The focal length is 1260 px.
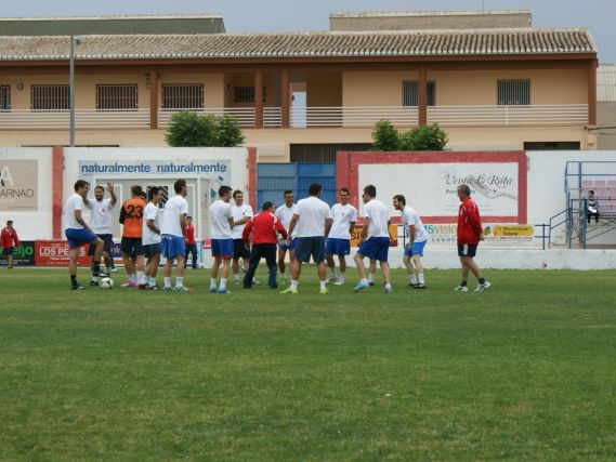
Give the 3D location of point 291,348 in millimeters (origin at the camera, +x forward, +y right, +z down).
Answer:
(11757, -152, 1105)

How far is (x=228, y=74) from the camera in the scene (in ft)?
178

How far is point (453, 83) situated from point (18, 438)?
1831 inches

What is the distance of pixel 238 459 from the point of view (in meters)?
7.17

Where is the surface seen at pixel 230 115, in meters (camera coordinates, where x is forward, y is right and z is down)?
(51.50, -3.20, -4.75)

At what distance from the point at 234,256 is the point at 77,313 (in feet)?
24.5

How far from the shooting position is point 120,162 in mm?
39746

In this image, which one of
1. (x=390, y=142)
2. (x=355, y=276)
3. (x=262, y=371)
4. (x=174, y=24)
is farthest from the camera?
(x=174, y=24)

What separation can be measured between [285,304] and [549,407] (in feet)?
29.0

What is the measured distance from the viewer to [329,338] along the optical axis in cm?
1265

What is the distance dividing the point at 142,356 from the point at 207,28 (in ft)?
164

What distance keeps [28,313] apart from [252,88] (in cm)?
4036

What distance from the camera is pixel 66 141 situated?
172 feet

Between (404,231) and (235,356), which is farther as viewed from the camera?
(404,231)

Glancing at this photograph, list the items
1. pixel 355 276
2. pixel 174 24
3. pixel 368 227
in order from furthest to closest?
pixel 174 24 > pixel 355 276 > pixel 368 227

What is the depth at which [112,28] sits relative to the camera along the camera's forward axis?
196 ft

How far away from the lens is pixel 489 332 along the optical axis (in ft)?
43.5

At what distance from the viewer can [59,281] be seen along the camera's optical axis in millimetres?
23494

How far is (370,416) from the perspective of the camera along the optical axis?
836 cm

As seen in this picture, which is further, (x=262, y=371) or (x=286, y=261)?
(x=286, y=261)

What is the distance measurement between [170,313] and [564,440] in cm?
867

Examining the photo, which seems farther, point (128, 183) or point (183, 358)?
point (128, 183)

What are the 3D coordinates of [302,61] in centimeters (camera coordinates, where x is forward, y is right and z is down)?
(5134, -22, -695)
